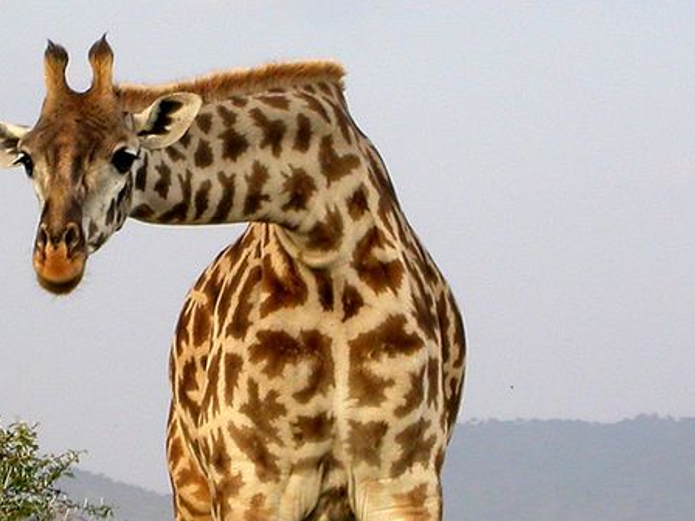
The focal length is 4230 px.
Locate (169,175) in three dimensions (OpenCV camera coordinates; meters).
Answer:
(-0.70, -0.33, 16.61)

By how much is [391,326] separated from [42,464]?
93.8 inches

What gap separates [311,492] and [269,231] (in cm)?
139

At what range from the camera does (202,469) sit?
18782mm

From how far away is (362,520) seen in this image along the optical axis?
17.1 m

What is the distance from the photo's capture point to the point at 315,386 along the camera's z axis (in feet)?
56.2

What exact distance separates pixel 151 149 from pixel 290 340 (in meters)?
1.27

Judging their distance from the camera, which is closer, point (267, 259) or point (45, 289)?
point (45, 289)

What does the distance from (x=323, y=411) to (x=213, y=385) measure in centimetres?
83

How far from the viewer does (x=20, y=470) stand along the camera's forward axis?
60.3 ft

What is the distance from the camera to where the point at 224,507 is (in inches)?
682

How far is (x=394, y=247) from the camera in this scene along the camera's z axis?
17.6 meters

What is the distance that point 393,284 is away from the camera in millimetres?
17456

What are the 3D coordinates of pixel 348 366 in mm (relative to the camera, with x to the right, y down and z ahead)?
(3, 430, 17125)

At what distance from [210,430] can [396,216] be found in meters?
1.30

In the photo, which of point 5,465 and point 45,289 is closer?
point 45,289

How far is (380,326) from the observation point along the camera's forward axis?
1727 centimetres

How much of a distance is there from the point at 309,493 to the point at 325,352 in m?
0.58

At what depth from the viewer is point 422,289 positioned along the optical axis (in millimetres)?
17945

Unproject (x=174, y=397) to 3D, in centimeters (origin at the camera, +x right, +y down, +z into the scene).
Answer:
(-83, 66, 2024)
